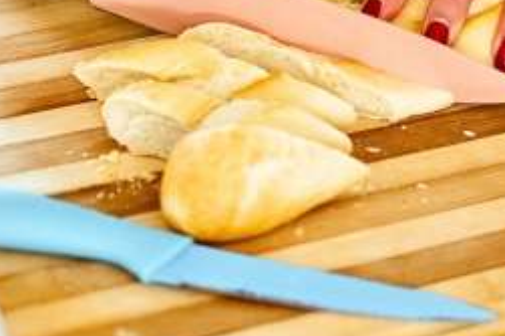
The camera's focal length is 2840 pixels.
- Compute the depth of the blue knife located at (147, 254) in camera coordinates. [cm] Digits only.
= 102.4
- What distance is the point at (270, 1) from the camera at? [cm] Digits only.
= 114.7
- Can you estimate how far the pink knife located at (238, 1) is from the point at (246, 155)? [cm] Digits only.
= 12.4
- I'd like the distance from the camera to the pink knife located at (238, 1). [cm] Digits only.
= 115.2
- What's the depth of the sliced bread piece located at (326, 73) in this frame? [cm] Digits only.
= 112.9
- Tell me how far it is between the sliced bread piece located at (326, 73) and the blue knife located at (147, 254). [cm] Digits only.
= 14.0
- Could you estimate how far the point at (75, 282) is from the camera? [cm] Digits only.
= 102.9
